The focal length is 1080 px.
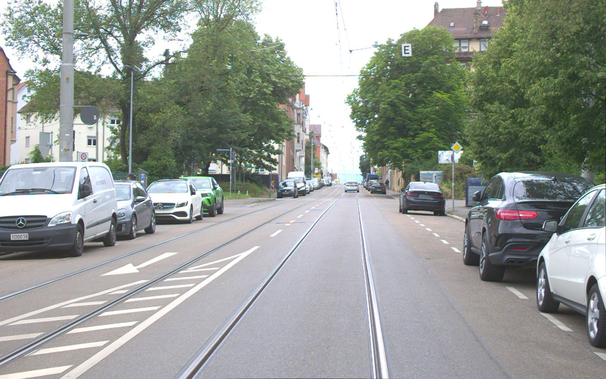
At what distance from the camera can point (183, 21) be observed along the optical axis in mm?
69118

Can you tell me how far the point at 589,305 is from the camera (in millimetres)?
11086

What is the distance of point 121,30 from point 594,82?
52343 mm

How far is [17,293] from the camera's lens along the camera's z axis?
13.8m

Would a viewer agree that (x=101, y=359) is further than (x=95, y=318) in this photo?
No

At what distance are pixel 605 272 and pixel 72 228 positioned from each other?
481 inches

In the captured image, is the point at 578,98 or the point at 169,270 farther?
the point at 578,98

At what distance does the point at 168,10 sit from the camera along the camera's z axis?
233 feet

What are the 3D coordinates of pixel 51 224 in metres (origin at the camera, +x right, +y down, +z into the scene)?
(-4.65, 0.72, 20.19)

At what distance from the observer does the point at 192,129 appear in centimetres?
7063

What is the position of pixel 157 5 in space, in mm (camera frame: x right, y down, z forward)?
(-9290, -11602, 70113)

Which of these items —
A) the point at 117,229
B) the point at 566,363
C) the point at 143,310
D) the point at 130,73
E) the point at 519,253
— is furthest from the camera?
the point at 130,73

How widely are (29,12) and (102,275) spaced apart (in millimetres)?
60597

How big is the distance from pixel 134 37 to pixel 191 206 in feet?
140

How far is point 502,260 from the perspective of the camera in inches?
617

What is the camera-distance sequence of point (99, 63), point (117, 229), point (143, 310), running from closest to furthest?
point (143, 310), point (117, 229), point (99, 63)

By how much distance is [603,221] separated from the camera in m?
11.2

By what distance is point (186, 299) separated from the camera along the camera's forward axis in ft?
43.2

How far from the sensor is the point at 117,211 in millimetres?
23363

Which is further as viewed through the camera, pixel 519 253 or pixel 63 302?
pixel 519 253

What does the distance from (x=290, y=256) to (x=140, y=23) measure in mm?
50655

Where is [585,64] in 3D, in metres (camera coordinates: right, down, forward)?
(7.09, -2.98, 26.92)

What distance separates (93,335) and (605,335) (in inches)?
193
